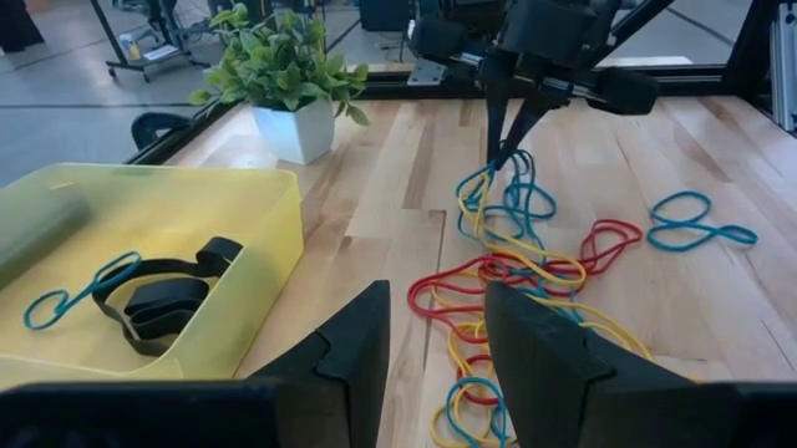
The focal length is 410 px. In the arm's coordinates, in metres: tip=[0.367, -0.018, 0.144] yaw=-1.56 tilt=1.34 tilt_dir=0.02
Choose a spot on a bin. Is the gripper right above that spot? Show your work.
Bin: at (268, 237)
Where the gripper would land: below the image
Offset right in the image ≈ -0.105 m
Offset up in the image ≈ 0.146 m
Image right, in the arm's axes = (cos(yaw), sin(yaw)) = (cos(-1.56), sin(-1.56)) = (0.011, -1.000)
Image up, in the arm's axes = (-sin(yaw), cos(yaw)) = (1.000, 0.011)
Move = offset right × image right + offset up × image up = -0.105 × (0.011, -1.000) + 0.146 × (1.000, 0.011) = (0.145, 0.107) m
New position = tip + move = (0.367, -0.018) + (0.145, 0.107) = (0.512, 0.089) m
Distance to move = √(0.145² + 0.107²) = 0.180 m
Lined up (within 0.02 m)? 0.180 ≥ 0.02, so no
